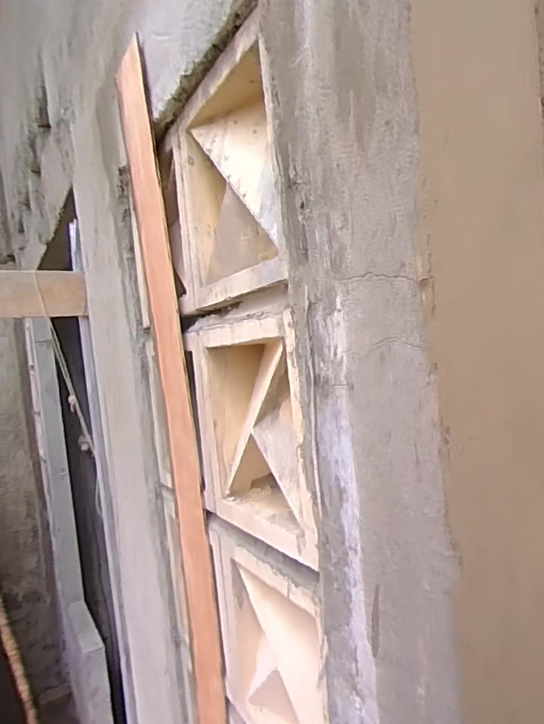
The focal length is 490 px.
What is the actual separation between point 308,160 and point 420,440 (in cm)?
18.7

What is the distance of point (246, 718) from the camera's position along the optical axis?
51.5cm

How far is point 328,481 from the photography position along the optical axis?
32.6 cm

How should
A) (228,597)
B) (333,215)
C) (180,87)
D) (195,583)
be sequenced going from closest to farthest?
(333,215)
(180,87)
(228,597)
(195,583)

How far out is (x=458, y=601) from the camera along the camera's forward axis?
23.4 centimetres

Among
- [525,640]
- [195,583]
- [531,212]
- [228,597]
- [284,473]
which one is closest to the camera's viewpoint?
[531,212]

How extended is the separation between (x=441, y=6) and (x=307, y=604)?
1.282 ft

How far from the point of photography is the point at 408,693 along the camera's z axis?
0.894 feet

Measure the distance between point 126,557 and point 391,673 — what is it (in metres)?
0.736

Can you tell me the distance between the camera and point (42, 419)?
2.312 meters

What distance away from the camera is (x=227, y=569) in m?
0.522

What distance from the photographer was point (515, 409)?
7.76 inches

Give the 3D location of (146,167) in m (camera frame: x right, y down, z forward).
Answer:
(-0.136, -0.214, 0.558)

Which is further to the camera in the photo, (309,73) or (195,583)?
(195,583)

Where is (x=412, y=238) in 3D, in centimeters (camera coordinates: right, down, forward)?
(7.0, -6.1, 24.1)

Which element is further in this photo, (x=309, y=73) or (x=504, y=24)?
(x=309, y=73)

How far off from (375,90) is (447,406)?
166 millimetres

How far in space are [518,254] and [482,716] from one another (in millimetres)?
217

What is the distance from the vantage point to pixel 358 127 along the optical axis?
26.8cm

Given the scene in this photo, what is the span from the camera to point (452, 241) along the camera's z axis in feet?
0.713

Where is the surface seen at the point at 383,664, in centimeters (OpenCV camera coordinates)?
(6.9, 18.5, 29.1)

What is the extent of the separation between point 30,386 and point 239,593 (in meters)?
2.248
